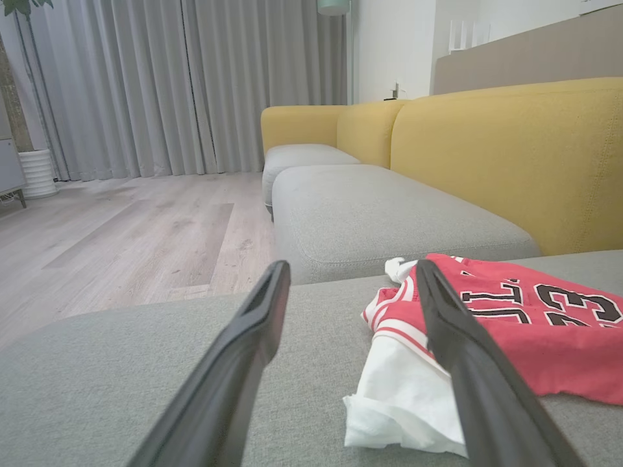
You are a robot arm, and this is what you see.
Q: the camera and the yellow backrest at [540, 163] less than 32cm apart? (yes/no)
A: No.
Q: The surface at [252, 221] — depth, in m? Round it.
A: 1.94m.
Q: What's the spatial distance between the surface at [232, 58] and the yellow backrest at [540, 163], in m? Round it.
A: 3.33m.
